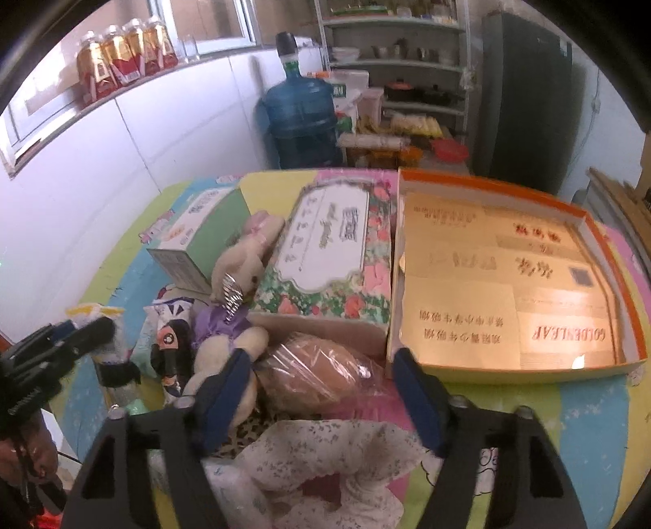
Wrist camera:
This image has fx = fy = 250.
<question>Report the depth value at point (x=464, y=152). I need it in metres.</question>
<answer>0.871 metres.</answer>
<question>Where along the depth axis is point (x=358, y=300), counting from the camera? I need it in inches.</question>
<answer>Estimated at 5.3 inches.</answer>
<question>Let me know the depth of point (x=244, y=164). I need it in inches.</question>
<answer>Roughly 29.9 inches from the viewpoint.</answer>
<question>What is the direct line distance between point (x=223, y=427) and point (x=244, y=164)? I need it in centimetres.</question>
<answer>~85.9 centimetres</answer>
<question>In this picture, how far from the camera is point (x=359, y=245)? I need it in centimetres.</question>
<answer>Around 15.9 centimetres.</answer>
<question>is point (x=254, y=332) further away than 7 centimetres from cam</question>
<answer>yes</answer>
